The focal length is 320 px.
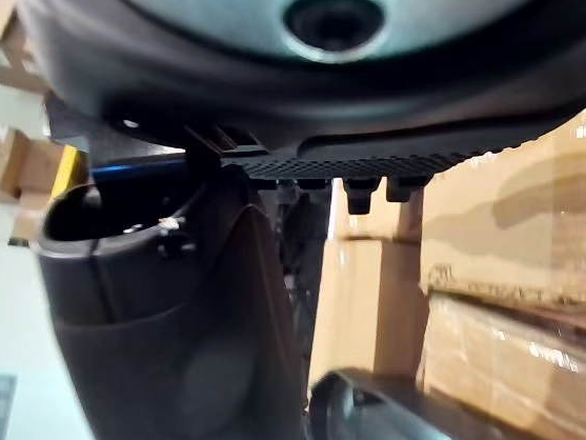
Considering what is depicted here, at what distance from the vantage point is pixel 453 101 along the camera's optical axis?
0.05 metres

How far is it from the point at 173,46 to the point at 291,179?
0.187 ft

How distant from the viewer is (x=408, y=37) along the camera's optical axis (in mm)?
43

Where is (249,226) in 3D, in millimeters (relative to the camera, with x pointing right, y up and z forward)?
(-9, -1, 65)

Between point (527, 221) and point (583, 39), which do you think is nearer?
point (583, 39)

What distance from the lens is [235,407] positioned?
0.06 metres

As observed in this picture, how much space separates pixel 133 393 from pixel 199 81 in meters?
0.05

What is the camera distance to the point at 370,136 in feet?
0.19

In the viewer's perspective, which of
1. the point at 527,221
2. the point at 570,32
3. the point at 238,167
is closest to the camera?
the point at 570,32

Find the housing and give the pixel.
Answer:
(405, 431)

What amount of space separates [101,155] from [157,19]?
0.03m

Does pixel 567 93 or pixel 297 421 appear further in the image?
pixel 297 421

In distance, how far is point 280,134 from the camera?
0.06 meters

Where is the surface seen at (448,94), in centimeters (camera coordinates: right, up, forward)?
(2.3, 1.9, 4.8)

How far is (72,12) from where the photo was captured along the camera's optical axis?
44mm

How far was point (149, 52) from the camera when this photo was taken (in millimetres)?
45

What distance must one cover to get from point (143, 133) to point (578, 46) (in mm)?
68

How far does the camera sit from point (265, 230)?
0.07 meters
